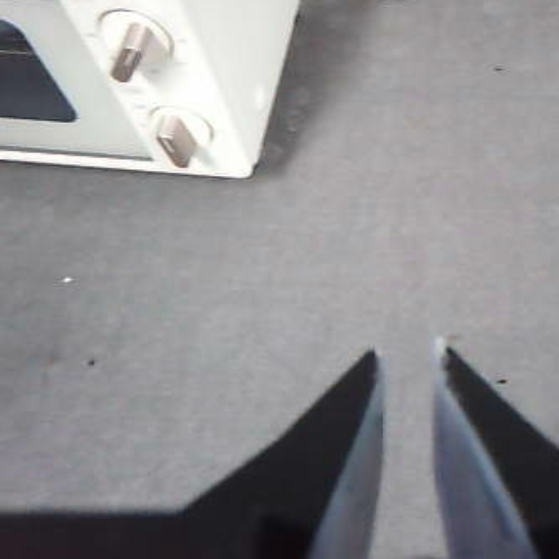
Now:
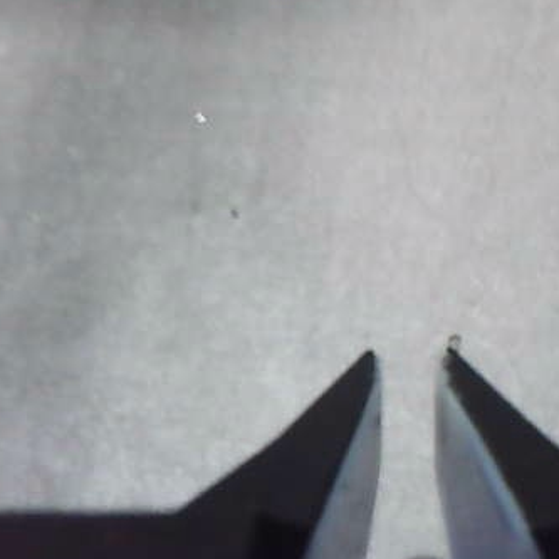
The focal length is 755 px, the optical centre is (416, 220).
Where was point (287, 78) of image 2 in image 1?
[153, 248]
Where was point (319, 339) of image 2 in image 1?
[166, 473]
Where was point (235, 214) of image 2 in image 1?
[92, 362]
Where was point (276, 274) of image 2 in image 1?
[128, 415]
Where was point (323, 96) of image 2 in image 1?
[184, 264]
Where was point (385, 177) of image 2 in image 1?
[235, 329]
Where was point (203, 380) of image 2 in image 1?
hidden
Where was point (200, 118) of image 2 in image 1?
[66, 280]
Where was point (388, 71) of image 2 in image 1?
[243, 245]
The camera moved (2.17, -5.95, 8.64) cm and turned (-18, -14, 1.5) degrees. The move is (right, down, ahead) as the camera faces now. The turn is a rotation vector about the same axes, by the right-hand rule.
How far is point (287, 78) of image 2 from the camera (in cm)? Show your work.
Same point in image 1: (153, 248)
Lens distortion: small
Without the rotation = (153, 248) rotated by (18, 14, -1.5) degrees = (340, 14)
Parallax in y = 14 − 78 = -64 px
Pixels from centre = 14 − 220 = -206 px
Depth = (focal length × move down − pixels from centre × move ahead) / parallax = (755 × (-5.95) − (-206) × 8.64) / (-64) = (-4492.25 − (-1779.84)) / (-64) = -2712.41 / (-64) = 42.4 cm
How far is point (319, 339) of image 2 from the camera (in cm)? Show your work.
Same point in image 1: (166, 473)
Lens distortion: small
Without the rotation = (166, 473) rotated by (18, 14, -1.5) degrees = (371, 224)
Parallax in y = 224 − 339 = -115 px
Pixels from centre = 224 − 220 = 4 px
Depth = (focal length × move down − pixels from centre × move ahead) / parallax = (755 × (-5.95) − 4 × 8.64) / (-115) = (-4492.25 − 34.56) / (-115) = -4526.81 / (-115) = 39.4 cm
